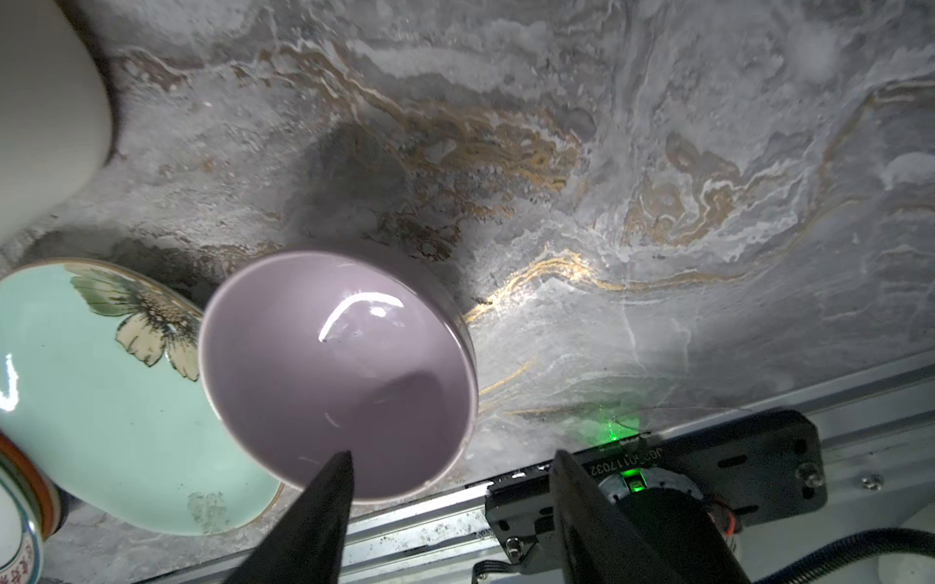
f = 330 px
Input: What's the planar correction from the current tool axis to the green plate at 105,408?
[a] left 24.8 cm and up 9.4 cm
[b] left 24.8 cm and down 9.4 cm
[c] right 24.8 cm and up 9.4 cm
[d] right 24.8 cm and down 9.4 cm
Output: [b] left 24.8 cm and down 9.4 cm
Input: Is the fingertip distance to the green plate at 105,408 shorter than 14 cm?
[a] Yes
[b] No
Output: [b] No
